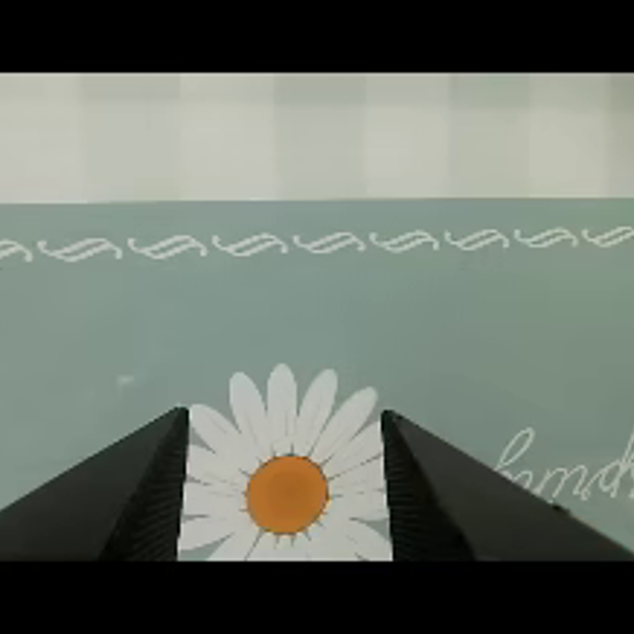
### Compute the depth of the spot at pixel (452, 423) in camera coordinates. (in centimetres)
That's 33.1 centimetres.

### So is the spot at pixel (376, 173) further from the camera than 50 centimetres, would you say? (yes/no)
no

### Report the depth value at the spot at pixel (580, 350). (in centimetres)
It's 34.4 centimetres away.

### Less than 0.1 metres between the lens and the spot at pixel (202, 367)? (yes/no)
no

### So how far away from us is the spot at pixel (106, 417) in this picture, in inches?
Somewhere near 11.5 inches.

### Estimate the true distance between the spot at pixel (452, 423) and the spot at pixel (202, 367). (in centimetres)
12.1 centimetres or so.

